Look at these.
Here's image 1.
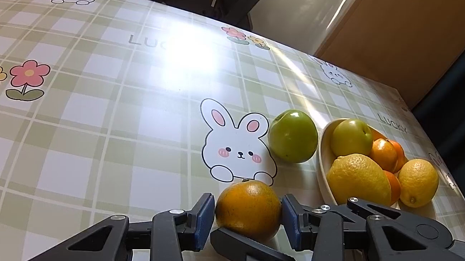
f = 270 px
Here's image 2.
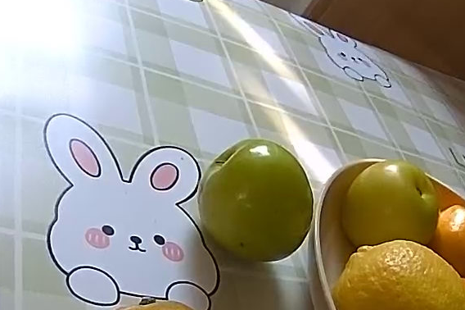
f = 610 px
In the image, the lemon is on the right.
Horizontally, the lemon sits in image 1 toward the right.
